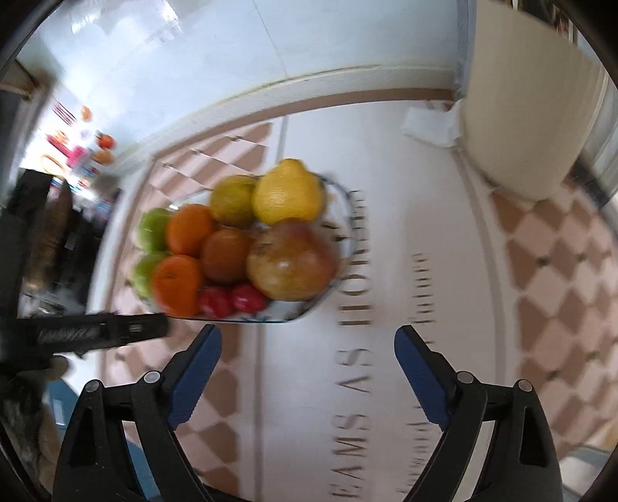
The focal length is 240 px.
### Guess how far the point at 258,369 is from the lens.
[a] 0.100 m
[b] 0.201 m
b

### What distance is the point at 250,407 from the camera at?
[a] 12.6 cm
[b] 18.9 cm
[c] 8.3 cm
b

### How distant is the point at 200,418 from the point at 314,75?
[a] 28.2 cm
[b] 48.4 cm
b

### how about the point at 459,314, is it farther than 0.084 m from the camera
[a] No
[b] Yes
b

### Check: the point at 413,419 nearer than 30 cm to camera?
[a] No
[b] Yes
b

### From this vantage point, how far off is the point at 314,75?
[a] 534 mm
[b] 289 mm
b

